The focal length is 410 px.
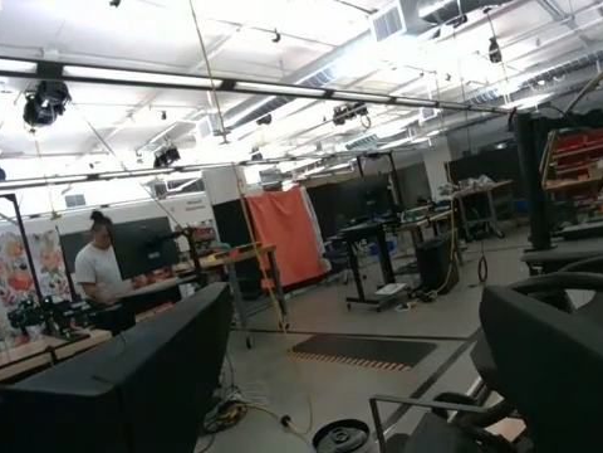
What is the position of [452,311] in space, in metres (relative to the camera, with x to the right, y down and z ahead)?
(1.468, 0.820, 3.859)

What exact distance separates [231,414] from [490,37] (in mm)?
5295

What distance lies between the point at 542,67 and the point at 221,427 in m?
5.603

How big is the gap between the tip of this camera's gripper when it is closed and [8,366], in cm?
282.3

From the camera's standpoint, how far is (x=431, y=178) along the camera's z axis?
5.721m

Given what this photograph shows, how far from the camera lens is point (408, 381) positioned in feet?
8.887

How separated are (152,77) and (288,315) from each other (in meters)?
3.248

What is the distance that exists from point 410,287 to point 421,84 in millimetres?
2772

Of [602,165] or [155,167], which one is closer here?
[602,165]

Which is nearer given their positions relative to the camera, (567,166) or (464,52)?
(567,166)

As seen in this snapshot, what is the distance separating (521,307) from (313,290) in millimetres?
6170

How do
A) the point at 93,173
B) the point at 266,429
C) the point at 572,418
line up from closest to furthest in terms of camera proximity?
the point at 572,418
the point at 266,429
the point at 93,173

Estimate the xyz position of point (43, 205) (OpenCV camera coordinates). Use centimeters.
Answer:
(-306.0, -24.6, 494.5)

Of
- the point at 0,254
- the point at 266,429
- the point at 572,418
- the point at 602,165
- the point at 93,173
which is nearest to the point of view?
the point at 572,418

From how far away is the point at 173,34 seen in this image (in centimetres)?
369.8

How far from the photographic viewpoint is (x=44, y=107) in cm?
414.4

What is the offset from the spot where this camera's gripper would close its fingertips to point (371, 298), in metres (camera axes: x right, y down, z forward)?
(0.817, 0.837, 4.685)

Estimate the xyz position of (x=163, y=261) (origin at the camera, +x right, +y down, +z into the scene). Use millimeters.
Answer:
(-1115, 282, 3362)

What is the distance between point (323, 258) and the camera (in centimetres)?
581.3

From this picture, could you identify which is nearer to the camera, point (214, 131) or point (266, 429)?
point (266, 429)

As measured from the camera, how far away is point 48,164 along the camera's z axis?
5108 mm

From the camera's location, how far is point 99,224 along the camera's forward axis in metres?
3.037

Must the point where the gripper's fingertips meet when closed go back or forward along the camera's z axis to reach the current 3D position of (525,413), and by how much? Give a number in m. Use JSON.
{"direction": "back", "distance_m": 0.025}

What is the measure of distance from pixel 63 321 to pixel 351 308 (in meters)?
3.016

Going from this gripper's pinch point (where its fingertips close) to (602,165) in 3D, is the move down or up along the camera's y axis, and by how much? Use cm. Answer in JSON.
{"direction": "up", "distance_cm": 72.2}

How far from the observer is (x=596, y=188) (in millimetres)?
4396

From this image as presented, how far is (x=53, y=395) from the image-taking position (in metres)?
0.048
